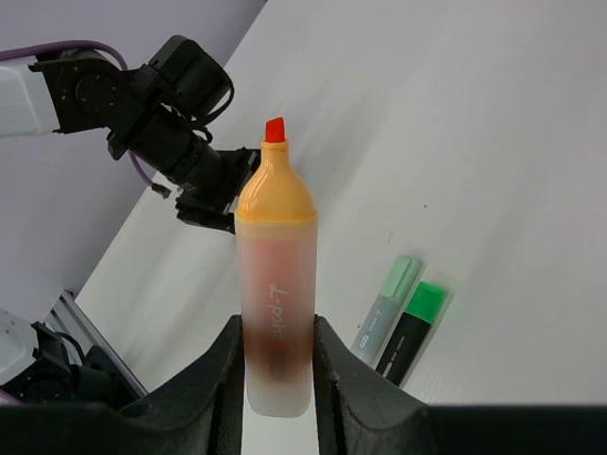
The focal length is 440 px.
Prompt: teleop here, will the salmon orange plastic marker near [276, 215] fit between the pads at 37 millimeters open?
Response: yes

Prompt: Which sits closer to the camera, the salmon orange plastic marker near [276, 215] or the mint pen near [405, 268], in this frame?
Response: the salmon orange plastic marker

